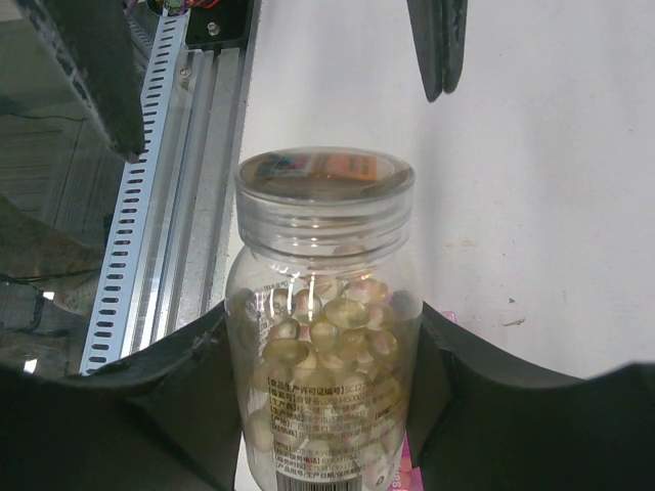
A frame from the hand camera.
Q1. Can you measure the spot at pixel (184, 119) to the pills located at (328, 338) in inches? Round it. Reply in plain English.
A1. Measured in 3D, the distance from the spot at pixel (184, 119) to the pills located at (328, 338) is 15 in.

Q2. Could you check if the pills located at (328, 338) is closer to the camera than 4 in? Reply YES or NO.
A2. YES

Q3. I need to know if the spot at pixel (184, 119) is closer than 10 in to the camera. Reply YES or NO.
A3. NO

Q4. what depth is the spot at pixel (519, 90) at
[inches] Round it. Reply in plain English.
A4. The picture puts the spot at pixel (519, 90) at a depth of 13 in.

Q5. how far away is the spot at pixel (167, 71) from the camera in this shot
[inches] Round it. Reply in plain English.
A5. The camera is separated from the spot at pixel (167, 71) by 17 in.

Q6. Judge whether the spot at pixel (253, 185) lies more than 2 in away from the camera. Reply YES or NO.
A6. YES

